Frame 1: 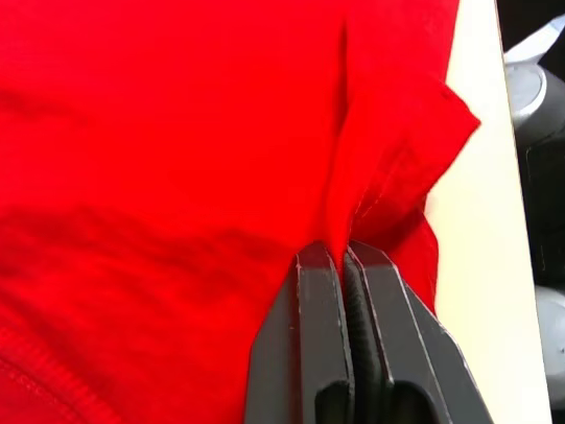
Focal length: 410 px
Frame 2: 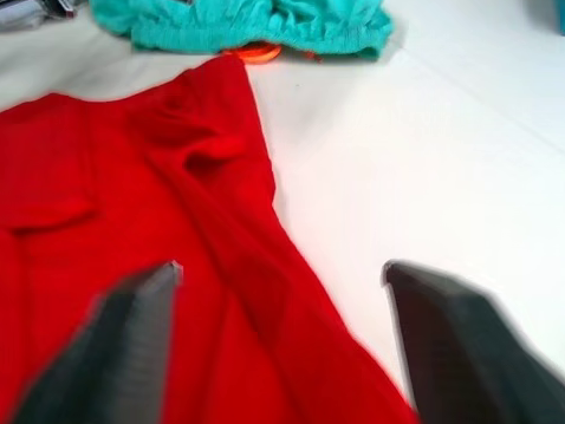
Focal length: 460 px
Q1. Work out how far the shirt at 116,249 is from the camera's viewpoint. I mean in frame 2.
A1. 23.7 cm.

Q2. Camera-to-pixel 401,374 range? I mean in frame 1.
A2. 5.6 cm.

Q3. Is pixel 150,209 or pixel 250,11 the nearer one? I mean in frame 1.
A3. Pixel 150,209.

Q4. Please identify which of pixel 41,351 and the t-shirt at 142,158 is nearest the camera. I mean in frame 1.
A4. Pixel 41,351.

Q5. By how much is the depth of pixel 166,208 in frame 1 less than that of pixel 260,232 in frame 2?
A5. 12.5 cm.

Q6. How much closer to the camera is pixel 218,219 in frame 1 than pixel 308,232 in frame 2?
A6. 14.0 cm.

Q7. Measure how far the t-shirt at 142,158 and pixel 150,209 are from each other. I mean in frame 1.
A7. 1.8 cm.

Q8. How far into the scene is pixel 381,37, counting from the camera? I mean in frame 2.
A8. 42.5 cm.

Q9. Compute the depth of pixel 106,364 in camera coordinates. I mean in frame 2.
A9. 6.2 cm.

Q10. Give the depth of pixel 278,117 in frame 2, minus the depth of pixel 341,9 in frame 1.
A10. 18.6 cm.

